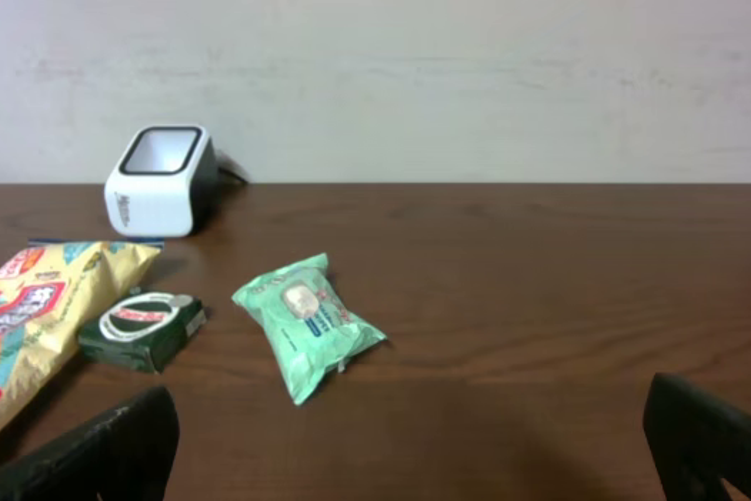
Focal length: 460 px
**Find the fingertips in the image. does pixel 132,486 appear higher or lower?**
Pixel 132,486 is lower in the image.

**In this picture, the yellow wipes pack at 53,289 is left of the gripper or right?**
Left, judging by the image.

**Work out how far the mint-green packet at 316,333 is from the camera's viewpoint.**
Looks like 0.314 metres.

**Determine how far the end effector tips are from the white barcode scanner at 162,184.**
0.447 metres.

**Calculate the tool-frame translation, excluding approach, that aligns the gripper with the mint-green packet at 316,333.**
In the gripper frame, pointing the fingers straight at the mint-green packet at 316,333 calls for a shift of 0.058 metres to the left and 0.108 metres down.

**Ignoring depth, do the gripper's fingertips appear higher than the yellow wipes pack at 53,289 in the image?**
No.

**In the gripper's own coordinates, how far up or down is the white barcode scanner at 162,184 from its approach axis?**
The up/down offset of the white barcode scanner at 162,184 from the tool axis, in the tool frame, is 0.057 metres down.

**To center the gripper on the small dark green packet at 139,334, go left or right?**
Left for the small dark green packet at 139,334.

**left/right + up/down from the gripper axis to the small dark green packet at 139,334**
In the gripper's own frame, pointing the fingers straight at the small dark green packet at 139,334 calls for a shift of 0.182 metres to the left and 0.113 metres down.

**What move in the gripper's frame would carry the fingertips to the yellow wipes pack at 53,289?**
The fingertips will meet the yellow wipes pack at 53,289 after a gripper-frame move of 0.267 metres to the left, 0.099 metres down and 0.235 metres forward.

